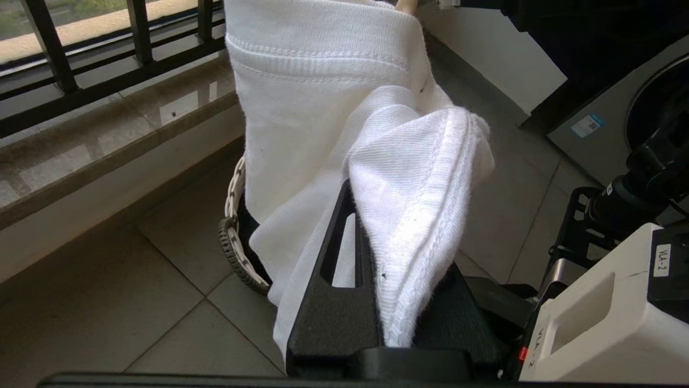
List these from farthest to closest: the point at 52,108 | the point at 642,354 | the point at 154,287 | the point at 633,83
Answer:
1. the point at 633,83
2. the point at 154,287
3. the point at 52,108
4. the point at 642,354

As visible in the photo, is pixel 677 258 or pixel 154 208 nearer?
pixel 677 258

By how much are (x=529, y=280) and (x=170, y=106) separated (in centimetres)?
111.9

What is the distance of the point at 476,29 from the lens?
4.513ft

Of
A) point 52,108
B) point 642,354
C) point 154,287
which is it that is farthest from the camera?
point 154,287

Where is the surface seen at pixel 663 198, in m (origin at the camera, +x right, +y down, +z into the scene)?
(0.506, 0.000, 0.546)

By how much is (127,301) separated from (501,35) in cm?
147.5

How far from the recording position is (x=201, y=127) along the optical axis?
2.431 ft

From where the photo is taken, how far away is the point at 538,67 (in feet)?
4.291

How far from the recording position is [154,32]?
25.70 inches

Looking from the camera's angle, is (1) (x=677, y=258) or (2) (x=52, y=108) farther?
(2) (x=52, y=108)

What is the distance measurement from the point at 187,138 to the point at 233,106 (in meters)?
0.125

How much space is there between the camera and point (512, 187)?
1.286m

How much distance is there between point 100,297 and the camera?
0.718 metres

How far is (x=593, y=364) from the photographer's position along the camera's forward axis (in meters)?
0.325

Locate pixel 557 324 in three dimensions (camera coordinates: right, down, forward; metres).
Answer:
(0.287, 0.170, 0.466)

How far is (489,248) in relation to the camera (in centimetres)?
111.6

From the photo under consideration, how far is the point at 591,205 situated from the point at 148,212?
939 mm

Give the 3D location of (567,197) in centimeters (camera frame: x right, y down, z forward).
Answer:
(87.9, -0.4, 136.6)

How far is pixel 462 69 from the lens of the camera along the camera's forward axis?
1.487m

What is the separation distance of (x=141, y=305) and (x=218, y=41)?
57.6cm

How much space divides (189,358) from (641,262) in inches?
30.51

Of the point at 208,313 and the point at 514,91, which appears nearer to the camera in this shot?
the point at 208,313
